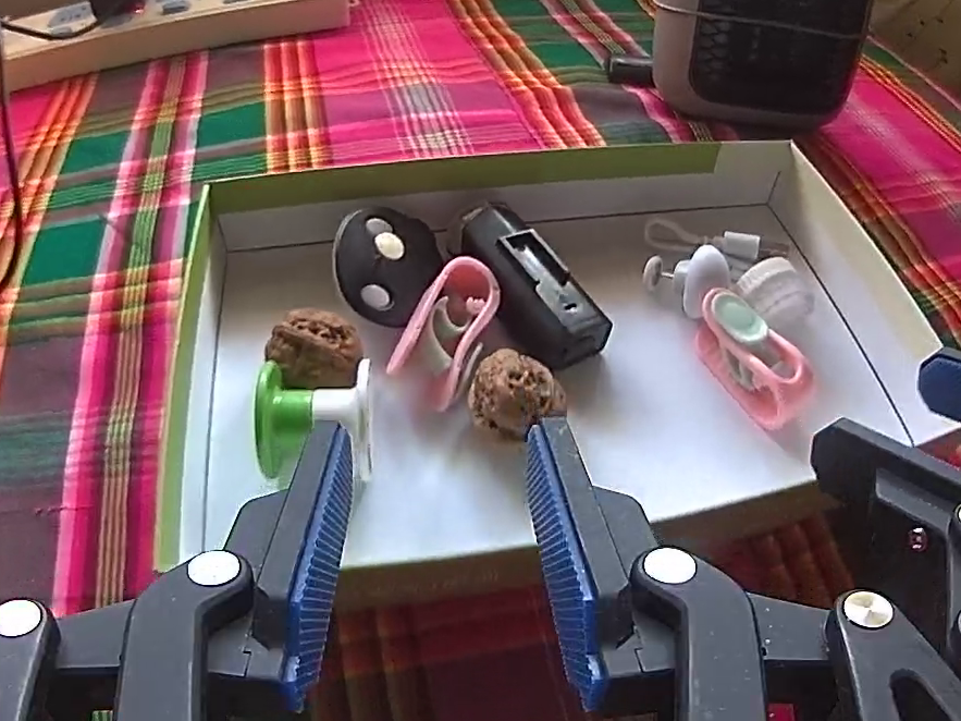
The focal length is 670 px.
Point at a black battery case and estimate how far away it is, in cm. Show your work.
Location: (536, 285)
Edge pixels: (468, 213), (585, 360)
Span in the image = sqrt((585 - 468)^2 + (360 - 213)^2) = 188 px
Real span: about 6.5 cm
Depth = focal length * real span / span in the image = 670 * 6.5 / 188 = 23.2 cm
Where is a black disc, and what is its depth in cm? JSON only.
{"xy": [383, 264], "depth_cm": 21.9}
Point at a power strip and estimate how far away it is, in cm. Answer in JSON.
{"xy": [176, 24], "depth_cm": 37.7}
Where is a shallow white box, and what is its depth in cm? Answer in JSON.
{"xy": [851, 236], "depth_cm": 22.1}
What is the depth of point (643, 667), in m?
0.07
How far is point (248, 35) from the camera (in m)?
0.39
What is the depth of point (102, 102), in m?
0.35
